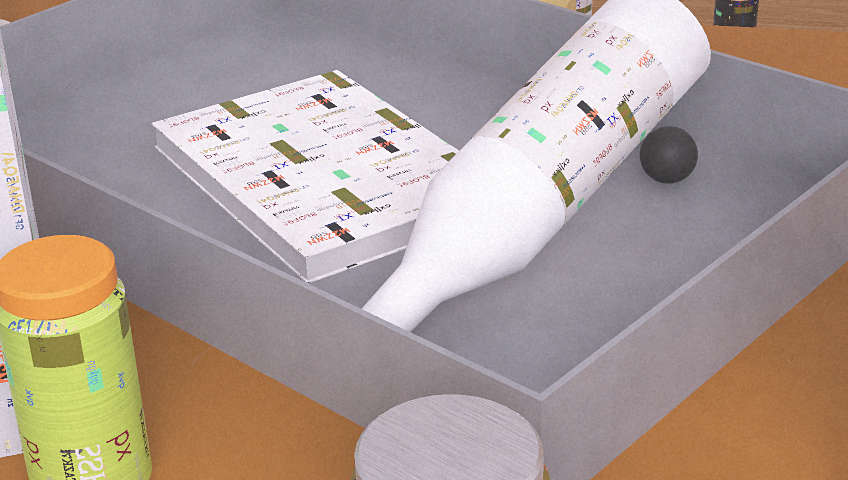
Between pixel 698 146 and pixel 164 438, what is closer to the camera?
pixel 164 438

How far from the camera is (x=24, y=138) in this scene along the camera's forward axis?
3.699 ft

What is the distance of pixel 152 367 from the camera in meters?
0.872

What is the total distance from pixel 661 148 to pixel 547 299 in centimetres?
16.3

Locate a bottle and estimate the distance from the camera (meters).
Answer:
(545, 153), 0.869 meters

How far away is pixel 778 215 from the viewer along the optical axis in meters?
0.853

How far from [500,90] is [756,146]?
21.7 centimetres

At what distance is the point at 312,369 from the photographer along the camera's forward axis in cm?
82.9

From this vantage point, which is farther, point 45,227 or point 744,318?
point 45,227

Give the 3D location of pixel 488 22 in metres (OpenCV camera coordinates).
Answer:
(0.051, -0.171, 1.182)

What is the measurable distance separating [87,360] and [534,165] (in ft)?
0.949

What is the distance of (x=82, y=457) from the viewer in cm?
73.6

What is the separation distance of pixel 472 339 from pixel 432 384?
0.408 ft

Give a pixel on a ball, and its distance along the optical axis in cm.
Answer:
(668, 154), 101.3 cm

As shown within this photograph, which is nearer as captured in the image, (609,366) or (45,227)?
(609,366)

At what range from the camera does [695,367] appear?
32.63 inches

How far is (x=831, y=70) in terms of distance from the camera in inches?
47.14

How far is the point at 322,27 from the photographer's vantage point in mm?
1296

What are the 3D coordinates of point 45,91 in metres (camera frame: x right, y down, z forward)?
(-0.297, -0.116, 1.176)
